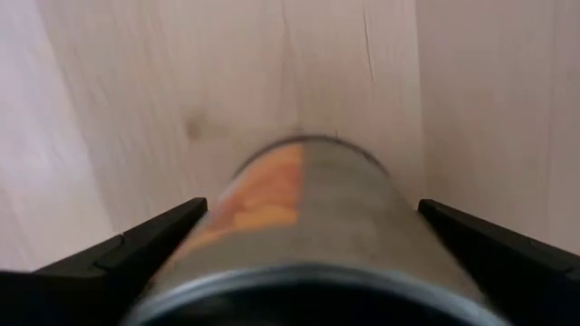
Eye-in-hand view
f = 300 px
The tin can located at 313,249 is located 2.1 inches from the end effector's fingertips.
